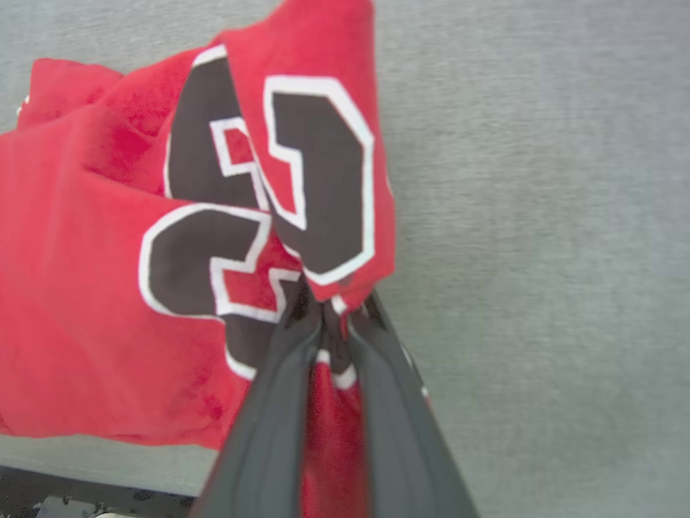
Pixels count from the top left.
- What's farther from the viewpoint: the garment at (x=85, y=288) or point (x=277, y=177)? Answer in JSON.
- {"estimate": "garment at (x=85, y=288)"}
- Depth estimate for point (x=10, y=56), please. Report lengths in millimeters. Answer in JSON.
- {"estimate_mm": 181}
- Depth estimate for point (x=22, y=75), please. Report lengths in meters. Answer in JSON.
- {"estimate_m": 0.178}
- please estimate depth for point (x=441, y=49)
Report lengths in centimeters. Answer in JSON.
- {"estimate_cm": 15.4}
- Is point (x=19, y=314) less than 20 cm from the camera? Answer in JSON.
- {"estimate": true}
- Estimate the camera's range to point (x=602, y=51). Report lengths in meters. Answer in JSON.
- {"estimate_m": 0.148}
